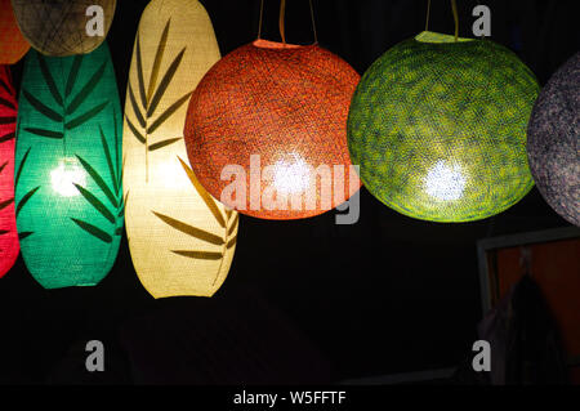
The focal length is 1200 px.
**Question:** Check: the green woven lantern at (68, 169) nearer than 90 cm to camera? (yes/no)
**Answer:** no

**Question:** Which object has the greater depth, the spot at (169, 59) or the spot at (398, 133)? Use a full sentence.
**Answer:** When the spot at (169, 59) and the spot at (398, 133) are compared by camera distance, the farther is the spot at (169, 59).

**Question:** Quick one: depth of the spot at (34, 175)? Use centimetres. Use a full sentence.
**Answer:** The distance from the camera to the spot at (34, 175) is 185 cm.

